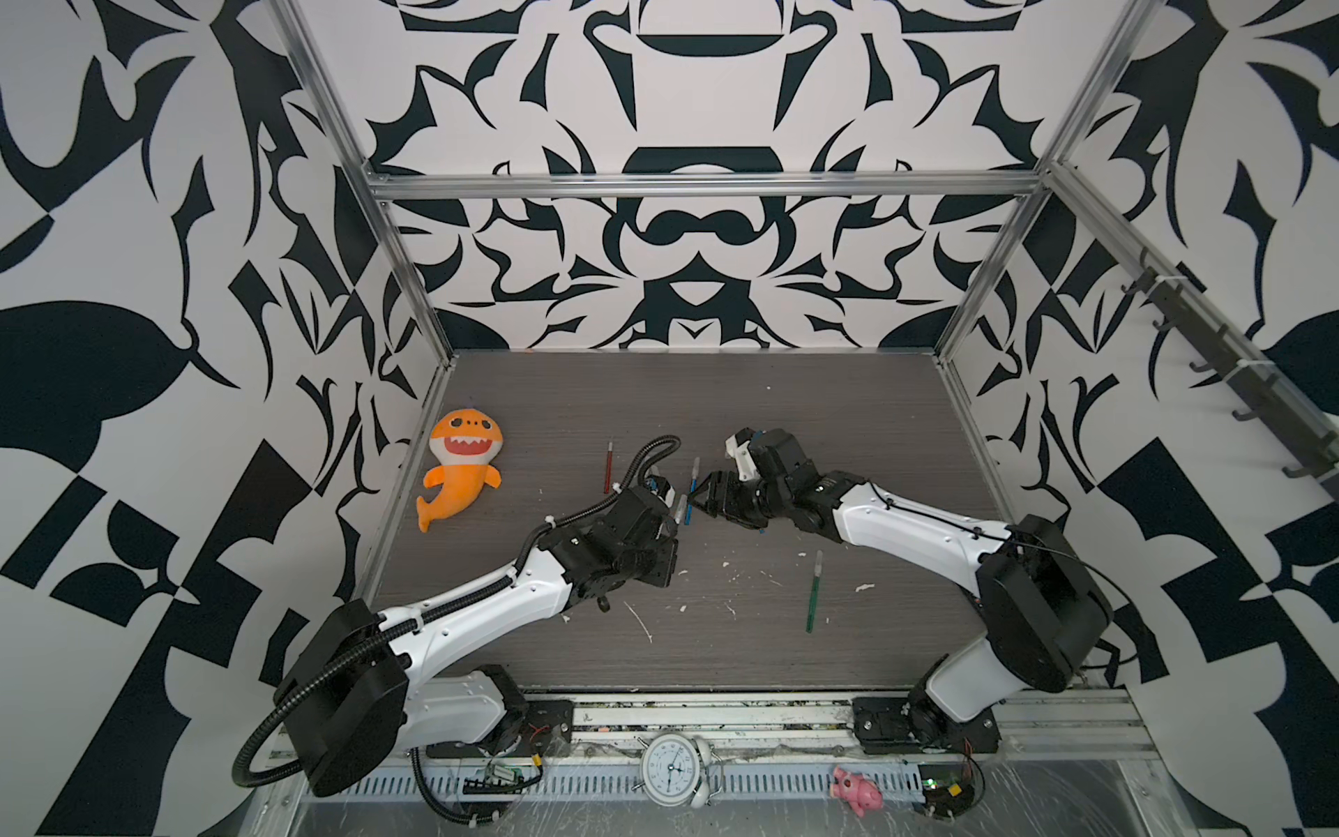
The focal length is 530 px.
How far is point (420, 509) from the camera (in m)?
0.934
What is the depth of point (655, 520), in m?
0.643
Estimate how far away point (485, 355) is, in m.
1.243
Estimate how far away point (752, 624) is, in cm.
85.4
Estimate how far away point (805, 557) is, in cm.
92.5
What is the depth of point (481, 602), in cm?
48.7
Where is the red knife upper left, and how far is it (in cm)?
(607, 469), 102.4 cm
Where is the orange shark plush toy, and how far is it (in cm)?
(464, 443), 97.1 cm
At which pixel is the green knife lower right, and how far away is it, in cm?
(816, 579), 88.8 cm
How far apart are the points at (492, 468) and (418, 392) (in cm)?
31.8
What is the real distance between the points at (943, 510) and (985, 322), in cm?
76.0
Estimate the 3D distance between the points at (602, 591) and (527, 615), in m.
0.106
